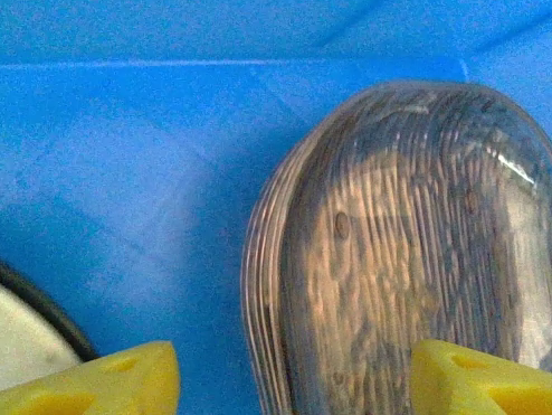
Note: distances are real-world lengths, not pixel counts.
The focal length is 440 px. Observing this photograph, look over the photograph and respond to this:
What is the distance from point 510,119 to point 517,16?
4.1 centimetres

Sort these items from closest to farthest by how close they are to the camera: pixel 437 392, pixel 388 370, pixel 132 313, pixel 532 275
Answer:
pixel 437 392
pixel 132 313
pixel 388 370
pixel 532 275

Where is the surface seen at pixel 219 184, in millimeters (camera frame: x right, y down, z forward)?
(-18, -7, 140)

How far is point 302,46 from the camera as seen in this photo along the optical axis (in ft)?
0.473

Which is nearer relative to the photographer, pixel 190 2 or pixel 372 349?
pixel 190 2

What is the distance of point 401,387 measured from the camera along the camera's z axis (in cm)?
14.7

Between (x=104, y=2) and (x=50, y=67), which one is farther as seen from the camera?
(x=50, y=67)

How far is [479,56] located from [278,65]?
4.14 inches

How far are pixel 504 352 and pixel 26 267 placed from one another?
162mm

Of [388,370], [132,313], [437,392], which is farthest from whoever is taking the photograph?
[388,370]

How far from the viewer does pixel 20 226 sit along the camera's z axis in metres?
0.113

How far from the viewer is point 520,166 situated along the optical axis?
15.9 centimetres

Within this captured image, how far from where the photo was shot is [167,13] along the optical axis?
0.106 meters

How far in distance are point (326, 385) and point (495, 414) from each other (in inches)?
3.07

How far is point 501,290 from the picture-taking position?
0.164 meters

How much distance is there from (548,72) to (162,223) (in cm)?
16.8

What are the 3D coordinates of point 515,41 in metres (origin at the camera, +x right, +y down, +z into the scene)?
(0.103, -0.071, 0.183)

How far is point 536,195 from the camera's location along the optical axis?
0.161 meters

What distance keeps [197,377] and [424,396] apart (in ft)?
0.232

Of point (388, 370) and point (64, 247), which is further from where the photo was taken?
point (388, 370)

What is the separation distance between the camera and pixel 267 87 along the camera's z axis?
15.1 centimetres

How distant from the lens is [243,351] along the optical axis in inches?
5.48

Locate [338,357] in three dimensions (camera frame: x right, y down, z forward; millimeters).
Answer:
(19, 46, 136)
